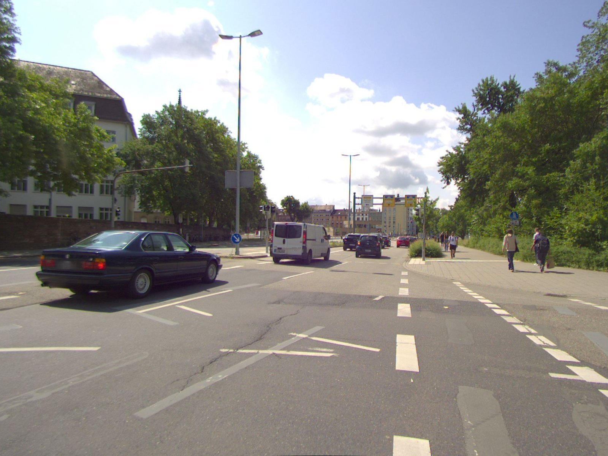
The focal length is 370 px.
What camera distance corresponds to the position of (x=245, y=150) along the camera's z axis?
56726mm

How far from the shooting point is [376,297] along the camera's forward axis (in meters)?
8.52

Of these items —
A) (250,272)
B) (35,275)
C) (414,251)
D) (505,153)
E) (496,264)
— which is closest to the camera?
(35,275)

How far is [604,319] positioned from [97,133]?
2944 centimetres

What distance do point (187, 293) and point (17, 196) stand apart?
49711mm

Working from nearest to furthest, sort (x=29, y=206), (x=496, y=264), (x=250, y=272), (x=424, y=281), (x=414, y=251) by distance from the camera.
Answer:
1. (x=424, y=281)
2. (x=250, y=272)
3. (x=496, y=264)
4. (x=414, y=251)
5. (x=29, y=206)

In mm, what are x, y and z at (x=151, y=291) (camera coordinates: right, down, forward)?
(-3428, 1380, 8598)

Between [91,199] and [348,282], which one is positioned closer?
[348,282]

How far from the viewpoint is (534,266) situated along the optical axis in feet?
51.6

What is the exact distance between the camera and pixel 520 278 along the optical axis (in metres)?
12.6

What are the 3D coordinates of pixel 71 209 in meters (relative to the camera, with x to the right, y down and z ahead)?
(-29.10, -2.22, 48.41)

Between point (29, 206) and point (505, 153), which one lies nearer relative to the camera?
point (505, 153)

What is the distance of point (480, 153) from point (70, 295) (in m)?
26.1

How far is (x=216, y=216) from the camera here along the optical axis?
77779mm

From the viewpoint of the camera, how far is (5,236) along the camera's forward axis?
25.5 metres

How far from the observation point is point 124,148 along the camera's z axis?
44584 millimetres

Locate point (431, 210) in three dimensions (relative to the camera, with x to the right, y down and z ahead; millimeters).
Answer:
(12253, -1634, 35266)

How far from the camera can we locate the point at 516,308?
23.7 ft

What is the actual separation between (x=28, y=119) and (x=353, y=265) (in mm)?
19134

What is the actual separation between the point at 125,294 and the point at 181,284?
2199 mm

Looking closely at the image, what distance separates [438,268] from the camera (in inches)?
637

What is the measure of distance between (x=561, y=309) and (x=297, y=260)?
40.9 ft

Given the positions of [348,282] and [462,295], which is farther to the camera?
[348,282]
